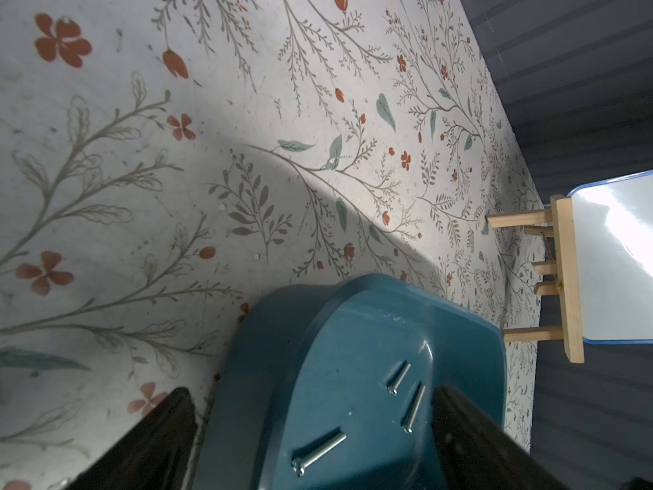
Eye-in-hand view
(1) By how much should the gripper move forward to bring its tips level with the easel at (x=557, y=215) (centimeters)? Roughly is fine.
Solution: About 25 centimeters, forward only.
(2) How far apart sideways are the gripper tips and the easel at (x=557, y=215), and in what direction (centimeters)? Roughly is fine.
Solution: 30 centimeters right.
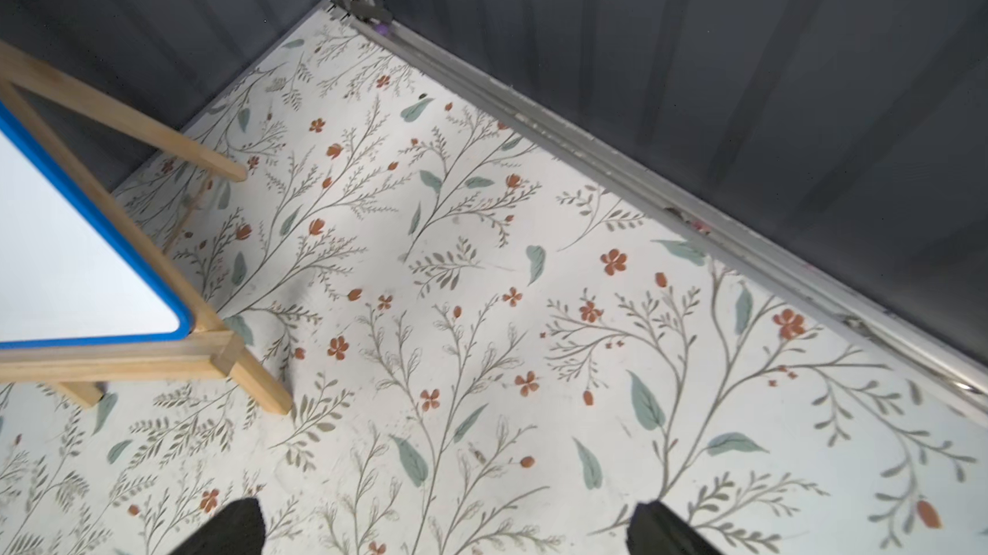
(3) By how much should the gripper move forward to bring its tips level with the small wooden easel at (x=209, y=355) (centimeters)? Roughly is fine.
Solution: About 10 centimeters, forward only.
(4) How far apart sideways are the gripper tips and the small wooden easel at (x=209, y=355), and in what direction (centimeters)? Roughly is fine.
Solution: 12 centimeters left.
